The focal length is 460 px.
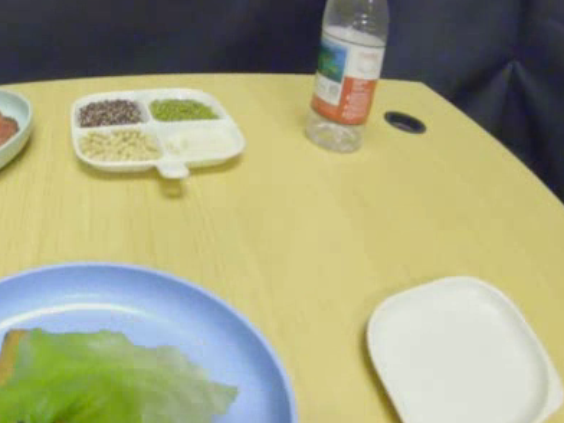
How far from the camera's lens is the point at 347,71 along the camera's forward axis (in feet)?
1.42

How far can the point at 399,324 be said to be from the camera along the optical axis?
0.980ft

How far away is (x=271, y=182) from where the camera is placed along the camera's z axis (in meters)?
0.42

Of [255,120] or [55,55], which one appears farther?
[55,55]

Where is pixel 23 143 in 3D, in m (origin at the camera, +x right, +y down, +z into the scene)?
(-0.232, -0.076, 0.374)

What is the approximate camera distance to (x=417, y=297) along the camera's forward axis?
323 millimetres

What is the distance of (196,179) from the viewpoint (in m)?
0.40

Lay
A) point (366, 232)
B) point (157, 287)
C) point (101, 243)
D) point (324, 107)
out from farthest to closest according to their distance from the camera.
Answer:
point (324, 107)
point (366, 232)
point (101, 243)
point (157, 287)

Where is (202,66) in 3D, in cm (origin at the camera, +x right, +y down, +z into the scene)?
(-11.6, -27.5, 73.8)

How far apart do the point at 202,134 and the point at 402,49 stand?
23.89 inches

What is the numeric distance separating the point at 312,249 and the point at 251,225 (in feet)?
0.18

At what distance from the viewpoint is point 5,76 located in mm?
599

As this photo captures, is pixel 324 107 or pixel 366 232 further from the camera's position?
pixel 324 107

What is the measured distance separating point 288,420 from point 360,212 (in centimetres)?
24.4

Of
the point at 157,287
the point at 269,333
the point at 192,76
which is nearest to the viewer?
the point at 157,287

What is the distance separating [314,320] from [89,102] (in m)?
0.36

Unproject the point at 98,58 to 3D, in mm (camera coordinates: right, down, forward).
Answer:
(-266, -281, 652)

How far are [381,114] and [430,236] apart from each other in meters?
0.27

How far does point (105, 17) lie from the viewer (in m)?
0.62

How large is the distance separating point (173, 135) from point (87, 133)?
0.275ft

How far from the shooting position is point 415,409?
246 millimetres

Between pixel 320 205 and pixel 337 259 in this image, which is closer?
pixel 337 259

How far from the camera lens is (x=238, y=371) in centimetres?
23.0
